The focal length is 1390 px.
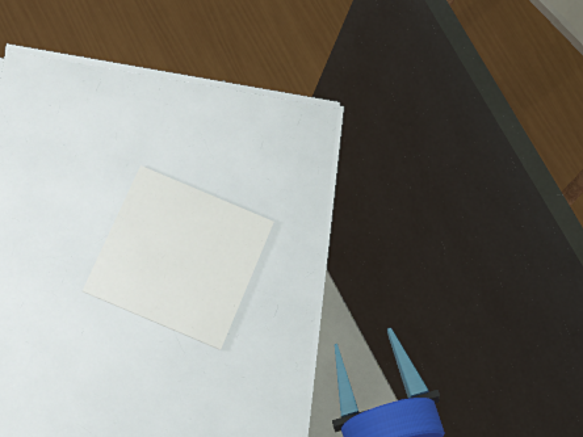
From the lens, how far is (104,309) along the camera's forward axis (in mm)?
992

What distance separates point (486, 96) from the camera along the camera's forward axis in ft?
4.361

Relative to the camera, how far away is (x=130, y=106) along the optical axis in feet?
3.458

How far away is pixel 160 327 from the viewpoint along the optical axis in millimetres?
994

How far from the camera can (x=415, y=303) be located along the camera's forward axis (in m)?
1.670
